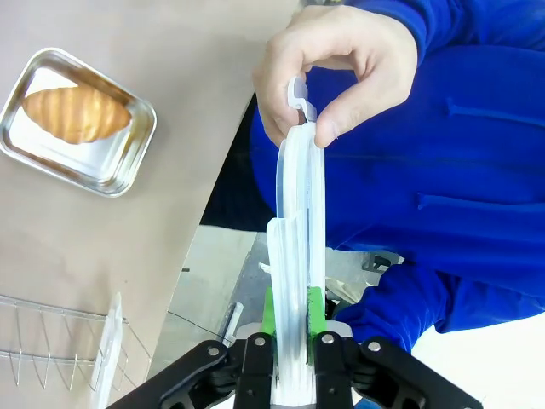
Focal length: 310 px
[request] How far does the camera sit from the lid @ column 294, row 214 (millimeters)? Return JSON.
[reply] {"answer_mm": 140}
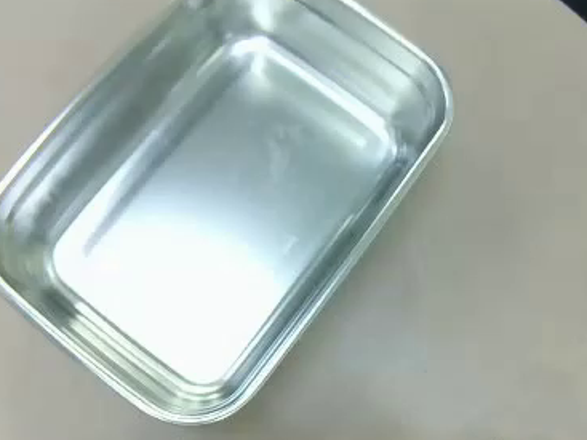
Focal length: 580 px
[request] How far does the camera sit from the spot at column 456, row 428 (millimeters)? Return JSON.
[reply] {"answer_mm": 252}
